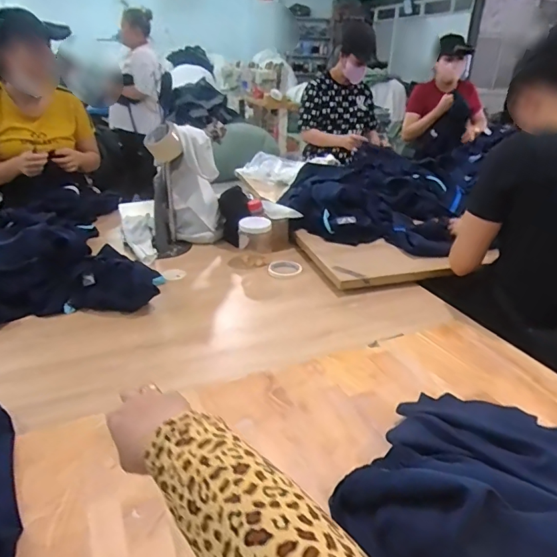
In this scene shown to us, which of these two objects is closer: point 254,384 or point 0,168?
point 254,384

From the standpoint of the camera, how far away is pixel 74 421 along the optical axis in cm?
76.3

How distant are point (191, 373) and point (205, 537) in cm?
65.1

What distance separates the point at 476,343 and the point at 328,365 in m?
0.332

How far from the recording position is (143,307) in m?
1.065

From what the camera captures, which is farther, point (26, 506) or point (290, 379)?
point (290, 379)

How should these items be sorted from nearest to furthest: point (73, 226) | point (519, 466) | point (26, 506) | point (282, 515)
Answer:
point (282, 515), point (519, 466), point (26, 506), point (73, 226)

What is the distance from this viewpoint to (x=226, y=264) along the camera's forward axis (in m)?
1.307

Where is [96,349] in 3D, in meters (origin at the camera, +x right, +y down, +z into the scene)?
(-0.372, 0.145, 0.925)

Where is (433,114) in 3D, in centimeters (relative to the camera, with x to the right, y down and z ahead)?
(83.9, -88.6, 245.0)

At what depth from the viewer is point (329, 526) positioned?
25.0cm

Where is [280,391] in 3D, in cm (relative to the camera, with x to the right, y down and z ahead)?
(0.4, 20.6, 82.5)

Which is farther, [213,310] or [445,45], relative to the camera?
[445,45]

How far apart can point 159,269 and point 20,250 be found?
0.356 meters

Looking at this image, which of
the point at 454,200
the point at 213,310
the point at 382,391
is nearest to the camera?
the point at 382,391

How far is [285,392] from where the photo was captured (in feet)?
2.703

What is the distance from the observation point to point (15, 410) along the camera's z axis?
0.767m

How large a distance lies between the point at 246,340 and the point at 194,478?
70.5 centimetres

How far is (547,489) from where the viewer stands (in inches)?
18.99

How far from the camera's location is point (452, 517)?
0.435 metres

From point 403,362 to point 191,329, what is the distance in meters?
0.462

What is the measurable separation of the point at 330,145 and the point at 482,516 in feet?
6.478

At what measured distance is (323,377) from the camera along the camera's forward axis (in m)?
0.866
